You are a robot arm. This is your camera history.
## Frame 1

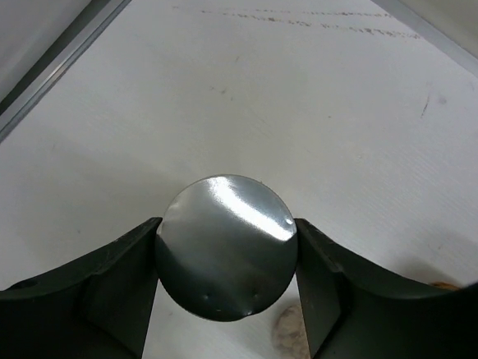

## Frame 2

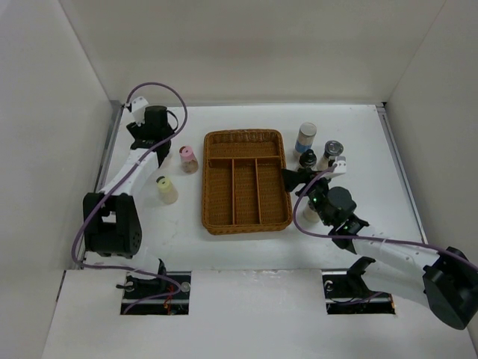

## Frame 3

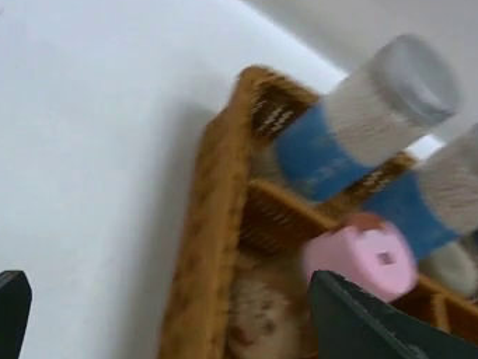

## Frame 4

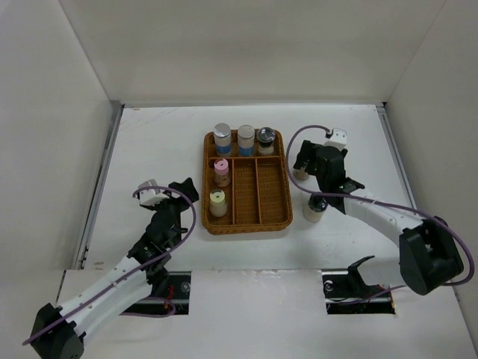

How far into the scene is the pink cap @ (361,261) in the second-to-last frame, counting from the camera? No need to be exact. 11 inches.
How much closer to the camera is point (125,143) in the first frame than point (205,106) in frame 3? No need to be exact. 7 inches.
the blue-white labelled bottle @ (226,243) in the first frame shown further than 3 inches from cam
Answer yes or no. Yes.
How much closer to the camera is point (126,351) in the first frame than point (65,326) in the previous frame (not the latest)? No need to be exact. 7 inches.
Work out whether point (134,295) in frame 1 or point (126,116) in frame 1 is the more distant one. Point (126,116) in frame 1.
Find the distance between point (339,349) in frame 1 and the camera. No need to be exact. 3 inches.
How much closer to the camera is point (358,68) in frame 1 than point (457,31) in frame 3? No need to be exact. 13 inches.
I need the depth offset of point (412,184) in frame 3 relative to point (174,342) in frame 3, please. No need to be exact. 4 inches.
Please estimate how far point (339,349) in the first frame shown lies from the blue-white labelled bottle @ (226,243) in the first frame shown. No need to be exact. 2 inches.
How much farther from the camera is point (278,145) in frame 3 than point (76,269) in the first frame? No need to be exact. 12 inches.
